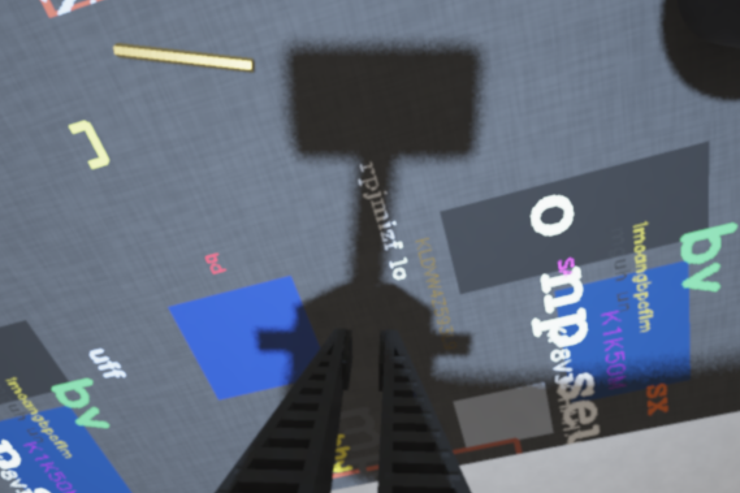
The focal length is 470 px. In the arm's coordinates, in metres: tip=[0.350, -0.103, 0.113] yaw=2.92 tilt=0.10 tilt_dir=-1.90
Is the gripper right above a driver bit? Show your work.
Driver bit: at (184, 57)
Where the gripper would land: (373, 274)
Error right in the image ≈ -0.072 m
Error up in the image ≈ 0.090 m
Image right, in the arm's axes = (cos(yaw), sin(yaw)) = (cos(2.92), sin(2.92)) = (-0.976, 0.220)
Image up, in the arm's axes = (-sin(yaw), cos(yaw)) = (-0.220, -0.976)
Move = error right × image right + error up × image up = -0.072 × (-0.976, 0.220) + 0.090 × (-0.220, -0.976) = (0.050, -0.104) m
Target = tip + move = (0.350, -0.103) + (0.050, -0.104) = (0.400, -0.207) m
Distance to move = √(0.050² + (-0.104)²) = 0.115 m
Lined up (within 0.02 m)? 0.115 ≥ 0.02, so no
